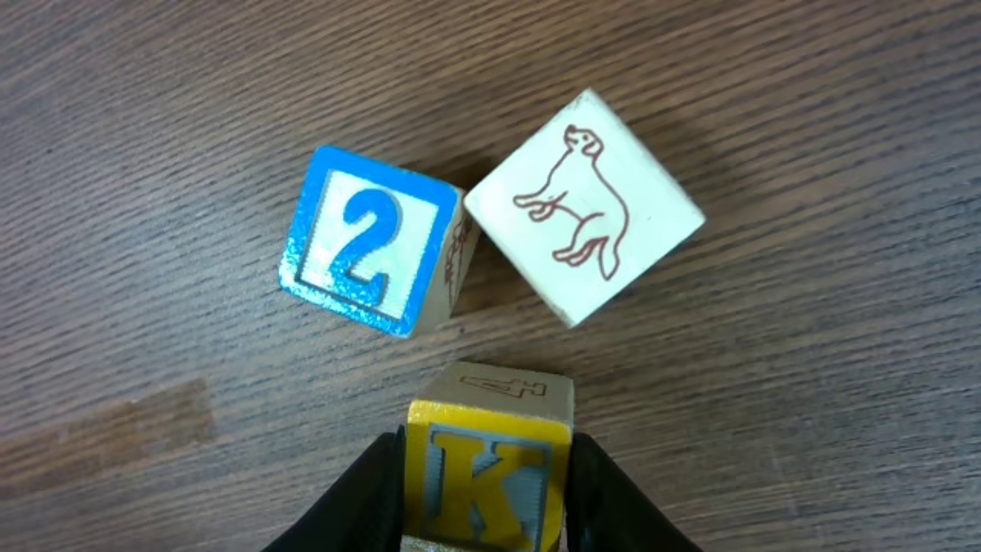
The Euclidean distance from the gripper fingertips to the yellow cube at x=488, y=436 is 1.0cm.
